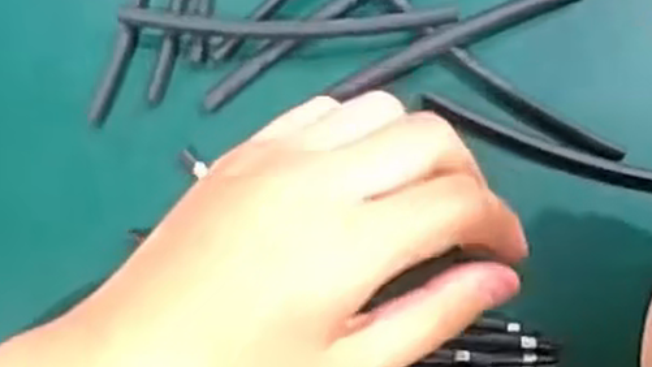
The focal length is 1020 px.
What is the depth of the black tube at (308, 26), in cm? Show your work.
Edges: (119, 20), (453, 22)
True size ≈ 11.4 cm
Apparent size = sqrt((453 - 119)^2 + (22 - 20)^2) = 334 px
Depth = focal length * true size / apparent size = 1020 * 11.4 / 334 = 34.8 cm
